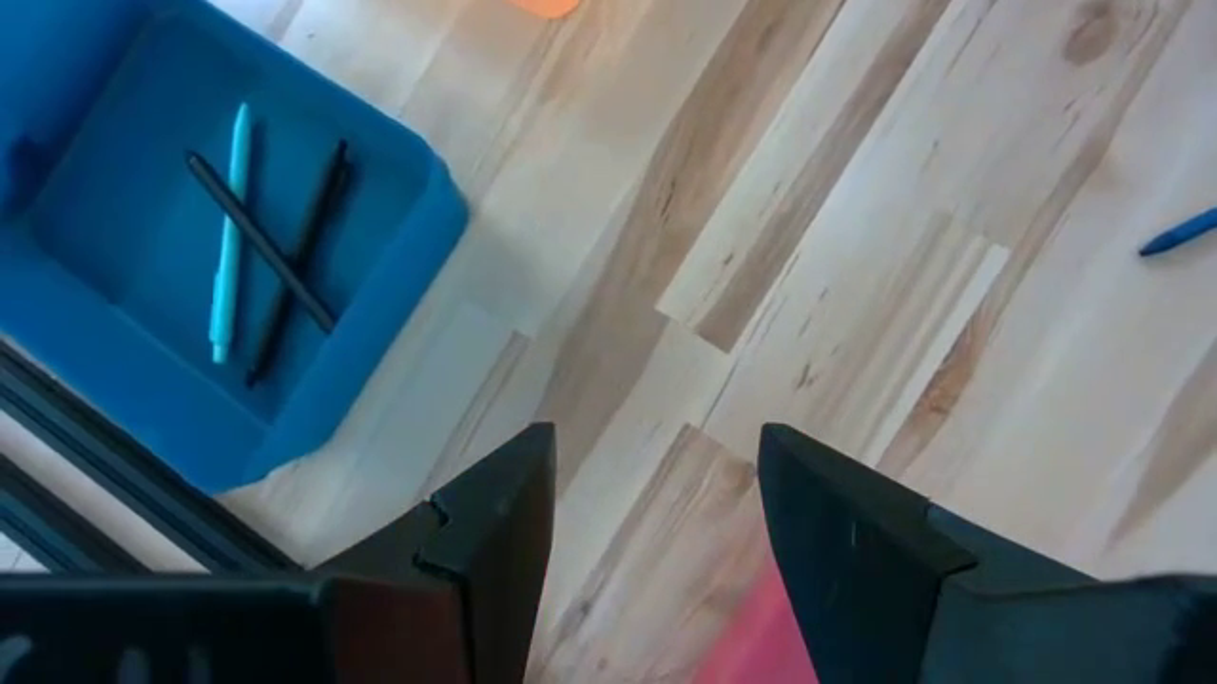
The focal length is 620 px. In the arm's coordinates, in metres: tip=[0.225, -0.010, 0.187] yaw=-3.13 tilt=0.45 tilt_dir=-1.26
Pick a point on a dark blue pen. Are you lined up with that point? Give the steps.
Dark blue pen: at (1189, 234)
Going straight down, the gripper lands at: (690, 417)
Error right in the image ≈ 0.229 m
Error up in the image ≈ 0.084 m
Image right, in the arm's axes = (cos(yaw), sin(yaw)) = (cos(-3.13), sin(-3.13)) = (-1.000, -0.012)
Image up, in the arm's axes = (-sin(yaw), cos(yaw)) = (0.012, -1.000)
Move = error right × image right + error up × image up = 0.229 × (-1.000, -0.012) + 0.084 × (0.012, -1.000) = (-0.228, -0.087) m
New position = tip + move = (0.225, -0.010) + (-0.228, -0.087) = (-0.003, -0.097) m
Distance to move = √((-0.228)² + (-0.087)²) = 0.244 m
Lined up (within 0.02 m)? 0.244 ≥ 0.02, so no
